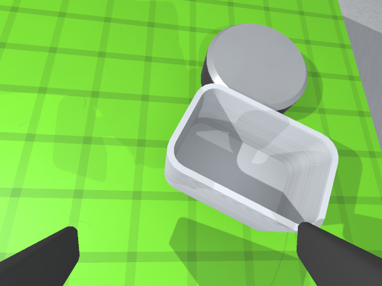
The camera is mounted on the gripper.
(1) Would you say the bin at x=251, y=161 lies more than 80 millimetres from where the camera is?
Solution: yes
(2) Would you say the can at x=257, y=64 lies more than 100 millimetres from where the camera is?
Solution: yes
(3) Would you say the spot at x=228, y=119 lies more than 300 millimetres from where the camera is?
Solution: no
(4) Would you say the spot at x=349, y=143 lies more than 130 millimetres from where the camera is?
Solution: yes
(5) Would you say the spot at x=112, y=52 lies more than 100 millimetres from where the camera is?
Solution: yes
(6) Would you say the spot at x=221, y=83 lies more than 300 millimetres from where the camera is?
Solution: no
